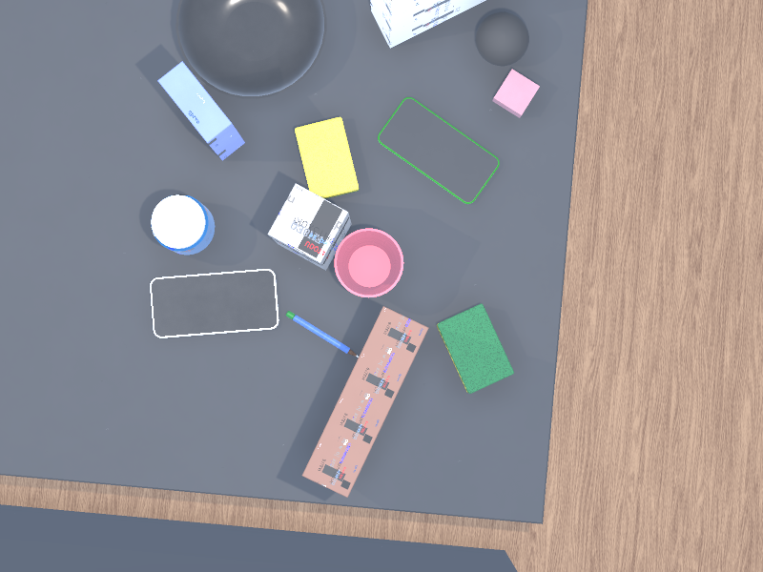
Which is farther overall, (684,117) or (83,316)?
(684,117)

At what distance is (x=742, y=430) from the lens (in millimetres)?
2868

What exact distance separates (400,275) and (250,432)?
283 millimetres

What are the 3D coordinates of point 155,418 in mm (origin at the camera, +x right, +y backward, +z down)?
(-282, -2178, 165)

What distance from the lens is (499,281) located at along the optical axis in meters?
2.18

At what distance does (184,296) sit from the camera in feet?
7.14

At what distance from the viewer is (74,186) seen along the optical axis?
218.9cm

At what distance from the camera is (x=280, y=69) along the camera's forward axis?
2182 mm

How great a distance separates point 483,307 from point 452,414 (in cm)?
14.3

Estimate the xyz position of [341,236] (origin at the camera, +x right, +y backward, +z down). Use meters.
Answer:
(-0.048, -2.130, -0.060)

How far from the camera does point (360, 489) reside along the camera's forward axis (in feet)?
7.13

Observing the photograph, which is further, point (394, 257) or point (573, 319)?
point (573, 319)

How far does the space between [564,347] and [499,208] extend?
73.1 cm

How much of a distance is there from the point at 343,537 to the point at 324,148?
35.11 inches

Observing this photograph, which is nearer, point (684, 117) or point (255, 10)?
point (255, 10)

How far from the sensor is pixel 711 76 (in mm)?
2889

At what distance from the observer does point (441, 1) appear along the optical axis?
204.7cm

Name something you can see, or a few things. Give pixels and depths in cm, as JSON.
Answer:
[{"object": "block", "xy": [515, 93], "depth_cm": 216.4}, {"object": "sponge", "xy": [326, 158], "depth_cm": 216.4}]
